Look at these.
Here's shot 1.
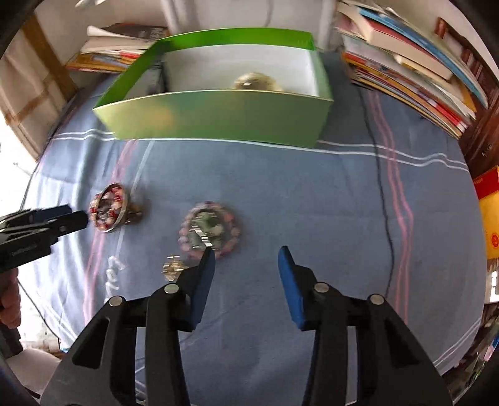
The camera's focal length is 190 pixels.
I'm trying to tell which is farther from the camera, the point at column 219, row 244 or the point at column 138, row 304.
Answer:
the point at column 219, row 244
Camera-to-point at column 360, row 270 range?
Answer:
15.3 cm
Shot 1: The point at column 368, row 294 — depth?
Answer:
14.3 cm
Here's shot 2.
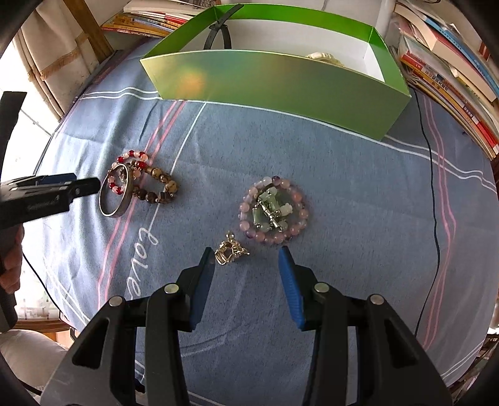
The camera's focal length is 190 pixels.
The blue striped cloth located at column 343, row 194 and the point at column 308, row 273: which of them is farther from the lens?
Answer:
the blue striped cloth located at column 343, row 194
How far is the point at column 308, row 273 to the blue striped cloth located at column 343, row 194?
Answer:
9.4 cm
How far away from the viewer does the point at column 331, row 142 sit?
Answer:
17.1 cm
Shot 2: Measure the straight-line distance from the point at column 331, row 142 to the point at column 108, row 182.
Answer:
24.8 cm
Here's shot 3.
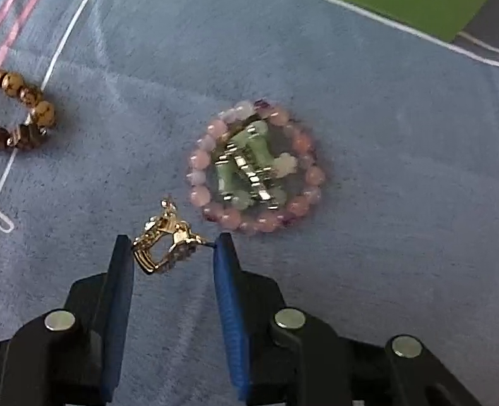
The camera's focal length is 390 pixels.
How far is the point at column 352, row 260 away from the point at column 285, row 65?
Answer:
9.3 cm
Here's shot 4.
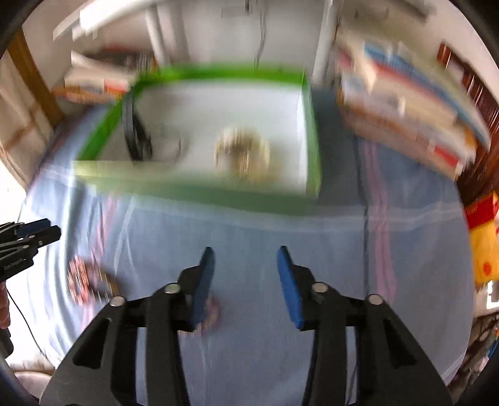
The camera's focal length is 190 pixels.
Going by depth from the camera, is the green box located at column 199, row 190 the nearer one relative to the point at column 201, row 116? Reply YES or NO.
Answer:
YES
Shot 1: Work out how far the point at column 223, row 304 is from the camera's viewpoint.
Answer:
15.2 cm
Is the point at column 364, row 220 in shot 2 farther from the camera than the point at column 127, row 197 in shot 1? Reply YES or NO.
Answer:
NO
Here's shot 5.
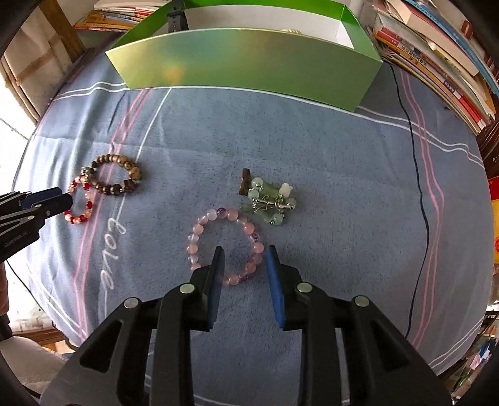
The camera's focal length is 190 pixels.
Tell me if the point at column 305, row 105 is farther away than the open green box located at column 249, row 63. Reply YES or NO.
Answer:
YES
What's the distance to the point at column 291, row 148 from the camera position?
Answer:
15.4 cm
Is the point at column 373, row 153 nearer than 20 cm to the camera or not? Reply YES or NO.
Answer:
YES
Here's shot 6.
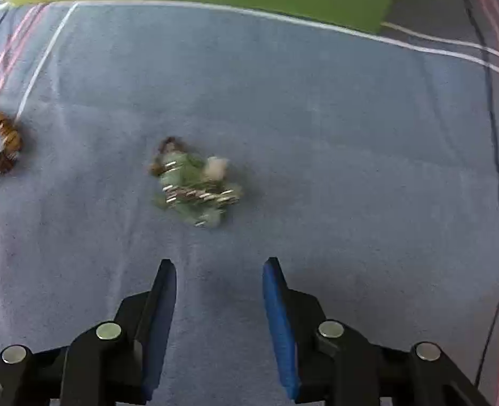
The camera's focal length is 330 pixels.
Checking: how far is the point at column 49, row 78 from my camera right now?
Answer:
16.4 cm
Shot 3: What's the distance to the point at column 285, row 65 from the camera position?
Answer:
17.5 cm
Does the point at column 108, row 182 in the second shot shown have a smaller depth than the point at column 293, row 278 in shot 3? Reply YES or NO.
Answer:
NO
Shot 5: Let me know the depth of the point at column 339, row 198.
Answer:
14.2 cm
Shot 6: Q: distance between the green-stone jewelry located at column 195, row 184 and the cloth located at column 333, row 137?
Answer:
7.0 cm
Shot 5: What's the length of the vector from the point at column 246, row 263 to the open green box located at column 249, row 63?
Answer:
16.8 cm
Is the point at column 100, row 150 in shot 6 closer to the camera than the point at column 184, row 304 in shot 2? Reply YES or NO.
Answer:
NO
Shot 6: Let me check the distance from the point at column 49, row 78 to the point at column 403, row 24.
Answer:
22.6 cm
